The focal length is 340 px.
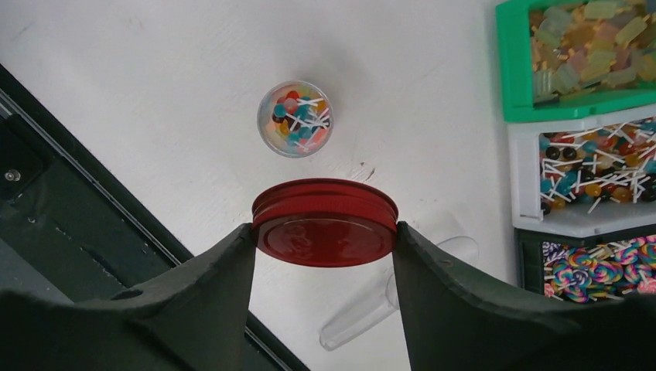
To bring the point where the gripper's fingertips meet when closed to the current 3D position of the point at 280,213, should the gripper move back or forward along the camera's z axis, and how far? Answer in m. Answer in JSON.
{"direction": "back", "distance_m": 0.026}

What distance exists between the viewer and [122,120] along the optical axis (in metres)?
0.376

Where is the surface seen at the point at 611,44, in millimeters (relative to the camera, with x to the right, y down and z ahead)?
(296, -151, 347)

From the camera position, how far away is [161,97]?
1.221 ft

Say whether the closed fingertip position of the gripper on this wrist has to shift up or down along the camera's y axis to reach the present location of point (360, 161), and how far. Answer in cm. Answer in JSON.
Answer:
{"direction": "up", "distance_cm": 5.0}

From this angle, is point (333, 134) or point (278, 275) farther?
point (278, 275)

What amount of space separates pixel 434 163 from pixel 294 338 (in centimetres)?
29.1

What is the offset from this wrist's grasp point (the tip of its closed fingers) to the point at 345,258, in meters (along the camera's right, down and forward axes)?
(0.009, 0.015, 0.006)

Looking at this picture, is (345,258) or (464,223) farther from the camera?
(464,223)

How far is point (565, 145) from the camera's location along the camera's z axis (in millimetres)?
375

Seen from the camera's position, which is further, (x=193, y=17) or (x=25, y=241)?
(x=25, y=241)

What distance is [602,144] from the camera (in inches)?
14.59

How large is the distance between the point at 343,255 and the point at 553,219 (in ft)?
1.042

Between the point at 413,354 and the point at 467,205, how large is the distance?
333 millimetres

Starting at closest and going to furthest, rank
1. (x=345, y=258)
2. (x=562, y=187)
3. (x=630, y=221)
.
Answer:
(x=345, y=258), (x=630, y=221), (x=562, y=187)

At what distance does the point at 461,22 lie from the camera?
0.364 metres

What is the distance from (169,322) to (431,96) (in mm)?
373

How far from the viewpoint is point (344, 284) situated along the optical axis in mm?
430

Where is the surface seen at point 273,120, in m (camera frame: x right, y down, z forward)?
(-0.057, -0.070, 0.342)

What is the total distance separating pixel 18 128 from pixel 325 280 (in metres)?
0.399

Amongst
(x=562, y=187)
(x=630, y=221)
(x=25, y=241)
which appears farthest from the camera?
(x=25, y=241)

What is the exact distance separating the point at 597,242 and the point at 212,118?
0.432 metres

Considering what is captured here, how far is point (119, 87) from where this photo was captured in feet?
1.209

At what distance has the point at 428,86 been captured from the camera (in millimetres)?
378

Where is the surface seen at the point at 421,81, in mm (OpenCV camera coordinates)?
(105, -121, 377)

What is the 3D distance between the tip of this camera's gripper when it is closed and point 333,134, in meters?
0.251

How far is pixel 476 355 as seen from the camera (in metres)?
0.065
